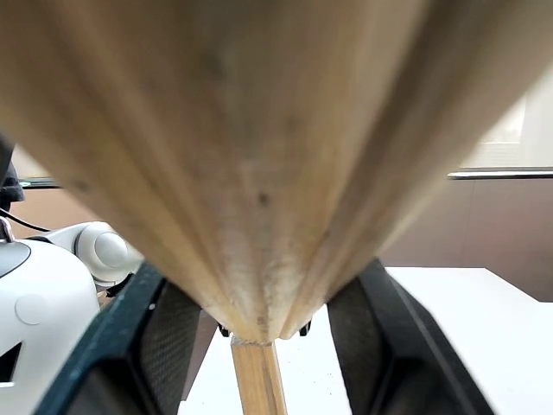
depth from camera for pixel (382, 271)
around 0.069 m
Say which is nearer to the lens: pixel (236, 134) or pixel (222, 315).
pixel (236, 134)
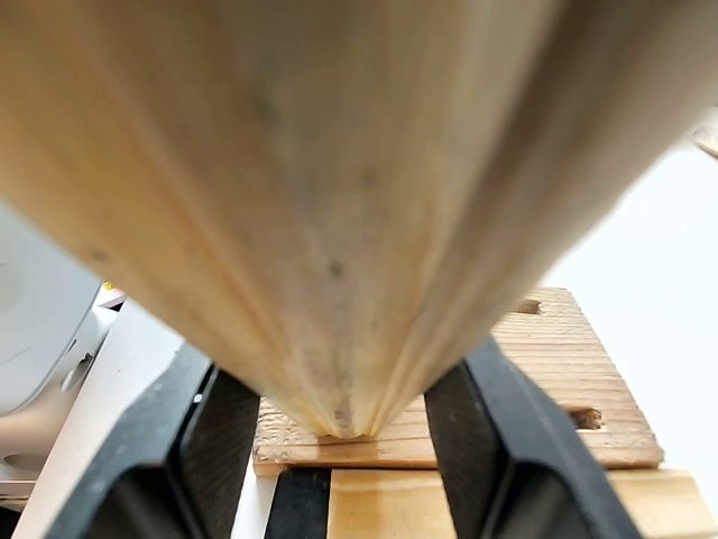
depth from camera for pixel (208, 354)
around 0.063 m
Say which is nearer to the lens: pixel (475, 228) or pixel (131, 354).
pixel (475, 228)
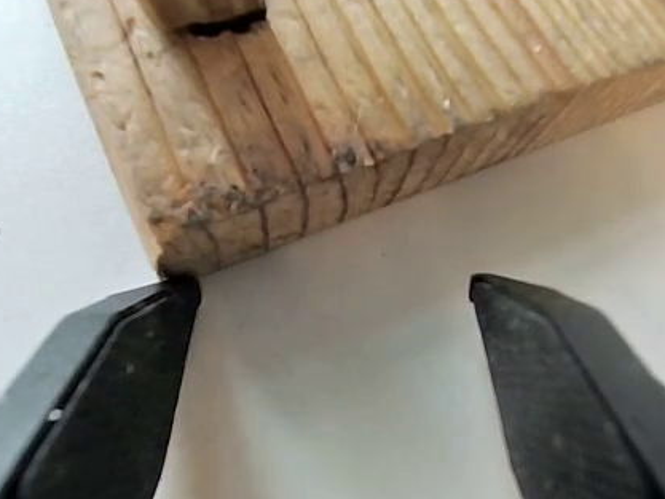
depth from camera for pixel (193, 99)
around 0.089 m
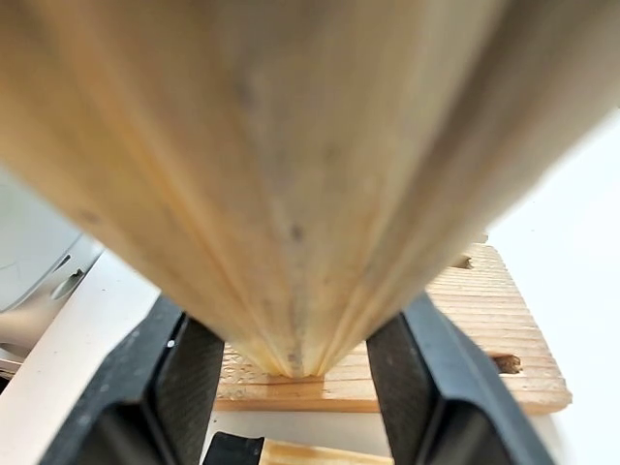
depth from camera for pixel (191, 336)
around 0.067 m
